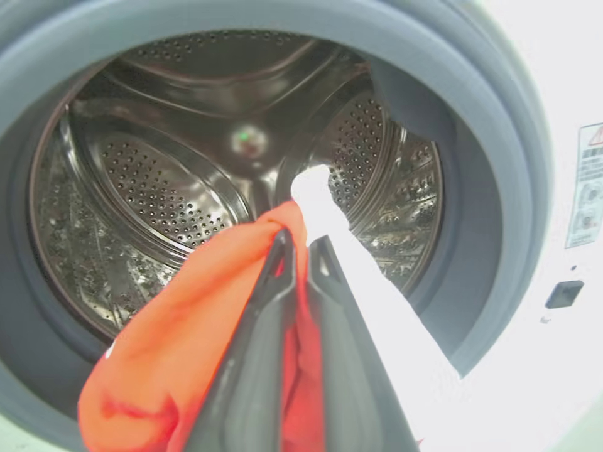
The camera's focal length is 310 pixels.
What's nearer the camera in this picture, the steel drum at (159, 189) or the spot at pixel (446, 46)?
spot at pixel (446, 46)

What's nearer the camera in this picture, the spot at pixel (409, 90) or the spot at pixel (137, 126)?
spot at pixel (409, 90)

What's nearer the camera in this picture, the spot at pixel (250, 112) or the spot at pixel (169, 216)?
spot at pixel (250, 112)

